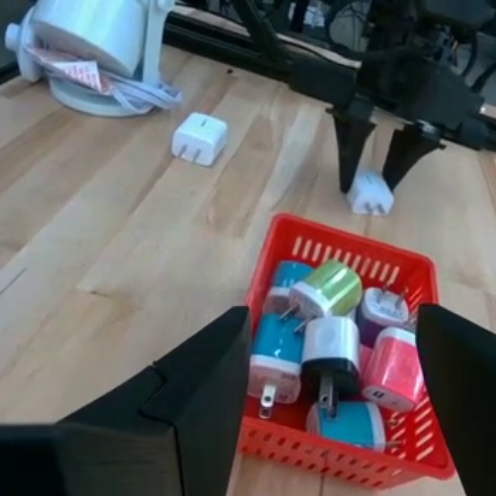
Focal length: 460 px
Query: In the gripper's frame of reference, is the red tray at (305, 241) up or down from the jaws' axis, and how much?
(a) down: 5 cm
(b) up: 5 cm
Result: (a)
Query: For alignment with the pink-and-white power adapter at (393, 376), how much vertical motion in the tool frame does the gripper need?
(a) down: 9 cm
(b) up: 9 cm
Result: (a)
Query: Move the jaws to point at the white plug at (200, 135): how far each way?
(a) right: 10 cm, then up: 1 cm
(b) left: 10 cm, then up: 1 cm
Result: (b)
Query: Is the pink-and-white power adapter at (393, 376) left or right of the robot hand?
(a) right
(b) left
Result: (a)
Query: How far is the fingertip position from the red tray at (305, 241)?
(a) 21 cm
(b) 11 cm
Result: (a)
